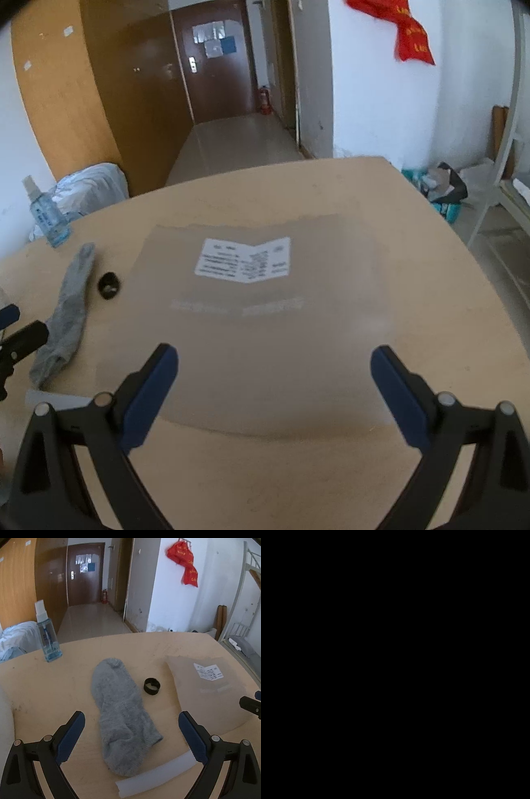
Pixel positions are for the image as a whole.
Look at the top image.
further back: the white paper label @ (245, 259) or the point at (267, 133) ... point at (267, 133)
further back: the point at (238, 157) or the bag @ (257, 326) ... point at (238, 157)
further back: the point at (361, 404) or the point at (105, 111) ... point at (105, 111)
